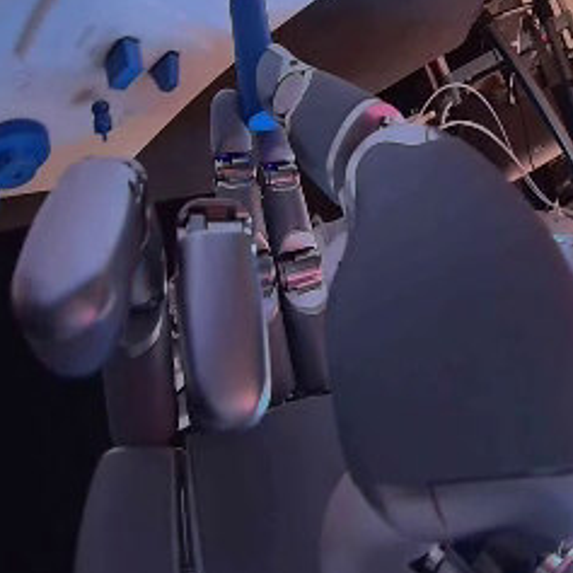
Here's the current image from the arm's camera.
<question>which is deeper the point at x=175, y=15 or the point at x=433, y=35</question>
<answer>Between the point at x=175, y=15 and the point at x=433, y=35, the one lying at greater depth is the point at x=433, y=35.</answer>
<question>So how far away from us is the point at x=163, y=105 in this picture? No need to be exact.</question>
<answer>The point at x=163, y=105 has a depth from the camera of 27 cm.</answer>
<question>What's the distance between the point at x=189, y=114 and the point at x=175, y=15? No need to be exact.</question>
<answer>Taking depth into account, the point at x=189, y=114 and the point at x=175, y=15 are 16 cm apart.</answer>
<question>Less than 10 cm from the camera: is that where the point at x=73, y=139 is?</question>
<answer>no</answer>
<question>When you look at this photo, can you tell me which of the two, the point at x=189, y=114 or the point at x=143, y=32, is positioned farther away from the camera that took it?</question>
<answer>Looking at the point at x=189, y=114 and the point at x=143, y=32, the one further back is the point at x=189, y=114.</answer>
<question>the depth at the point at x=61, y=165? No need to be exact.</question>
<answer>Looking through the camera, the point at x=61, y=165 is about 27 cm away.</answer>
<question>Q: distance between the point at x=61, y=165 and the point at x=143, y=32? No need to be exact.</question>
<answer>The distance separating the point at x=61, y=165 and the point at x=143, y=32 is roughly 17 cm.</answer>
